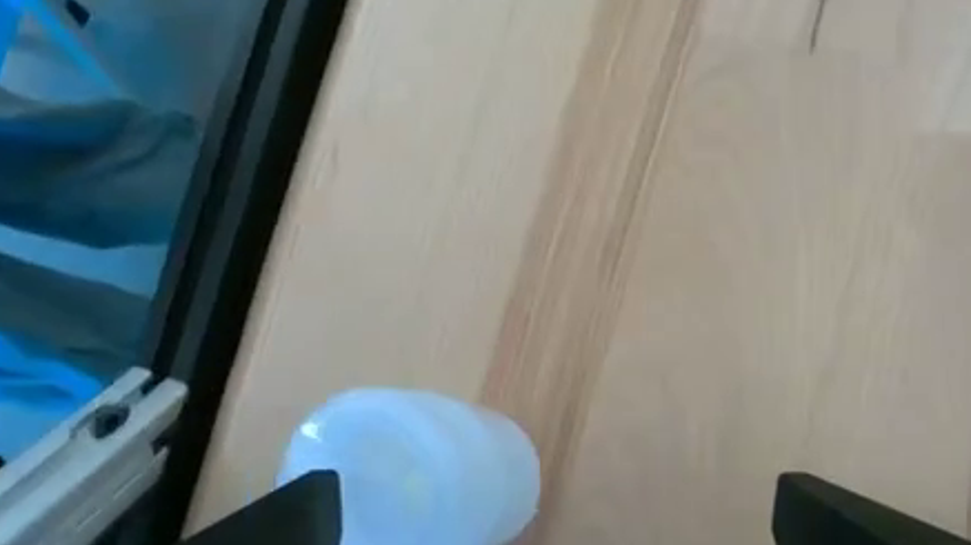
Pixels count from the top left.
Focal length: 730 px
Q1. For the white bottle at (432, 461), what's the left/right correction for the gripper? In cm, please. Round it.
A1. left 2 centimetres

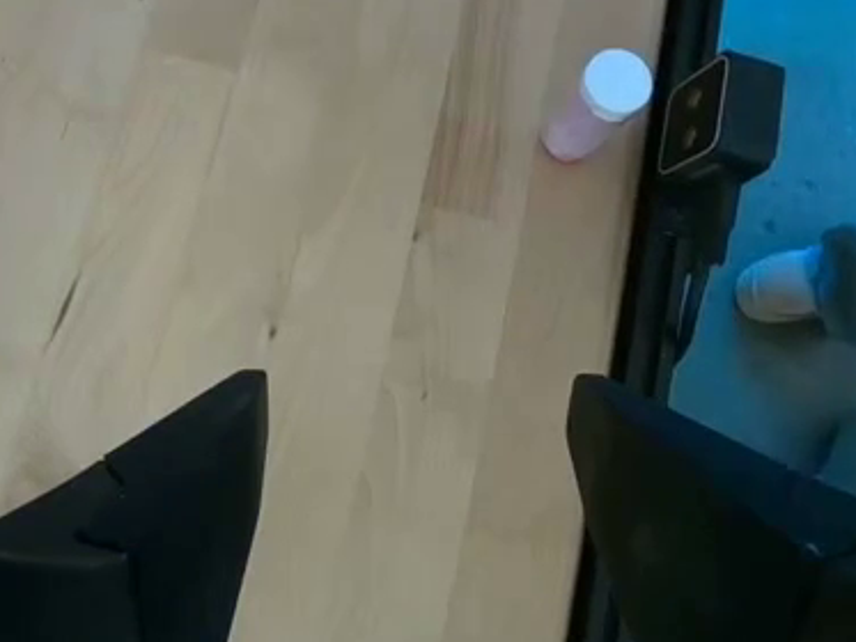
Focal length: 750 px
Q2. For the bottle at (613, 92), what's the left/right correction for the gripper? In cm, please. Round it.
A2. right 9 centimetres

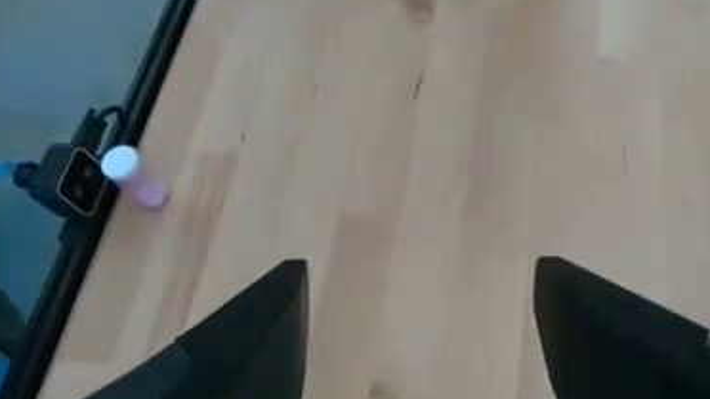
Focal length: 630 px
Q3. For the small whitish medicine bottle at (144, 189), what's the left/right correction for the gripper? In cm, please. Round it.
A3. left 19 centimetres

